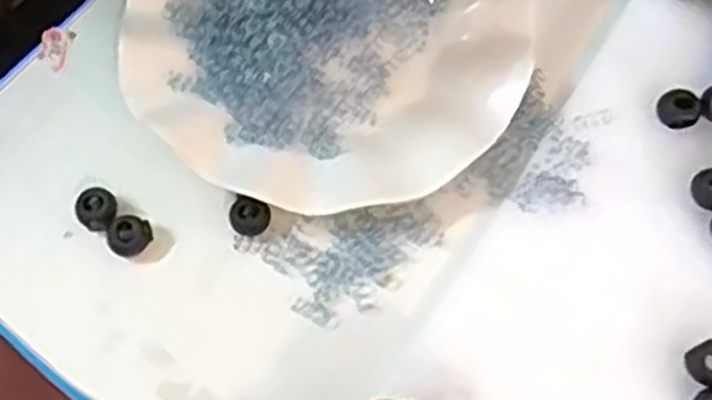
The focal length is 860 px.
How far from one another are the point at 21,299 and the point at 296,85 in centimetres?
15.3

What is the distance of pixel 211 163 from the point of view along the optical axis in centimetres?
36.8

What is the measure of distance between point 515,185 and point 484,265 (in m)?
0.039

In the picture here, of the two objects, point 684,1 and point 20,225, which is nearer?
point 20,225

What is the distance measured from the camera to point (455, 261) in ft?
1.222

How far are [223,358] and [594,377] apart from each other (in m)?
0.149

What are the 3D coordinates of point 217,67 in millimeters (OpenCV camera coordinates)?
(-64, -61, 387)

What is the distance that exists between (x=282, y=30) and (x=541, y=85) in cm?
12.4

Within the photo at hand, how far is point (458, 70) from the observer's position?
0.400 metres

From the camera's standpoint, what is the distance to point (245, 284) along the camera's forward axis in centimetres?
36.9

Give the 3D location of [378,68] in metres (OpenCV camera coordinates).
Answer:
(0.010, -0.062, 0.403)

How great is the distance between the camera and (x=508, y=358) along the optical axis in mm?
358

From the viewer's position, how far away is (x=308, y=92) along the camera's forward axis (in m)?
0.392

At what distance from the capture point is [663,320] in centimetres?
35.8

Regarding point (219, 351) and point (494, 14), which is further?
point (494, 14)

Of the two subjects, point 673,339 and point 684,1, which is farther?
point 684,1

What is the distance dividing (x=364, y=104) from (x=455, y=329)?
4.31 inches

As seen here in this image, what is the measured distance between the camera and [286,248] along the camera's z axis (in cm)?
37.4

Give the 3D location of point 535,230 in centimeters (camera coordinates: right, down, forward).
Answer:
(7.5, 1.3, 37.2)

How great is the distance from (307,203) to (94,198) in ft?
0.306

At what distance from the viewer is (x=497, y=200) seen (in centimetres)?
38.4
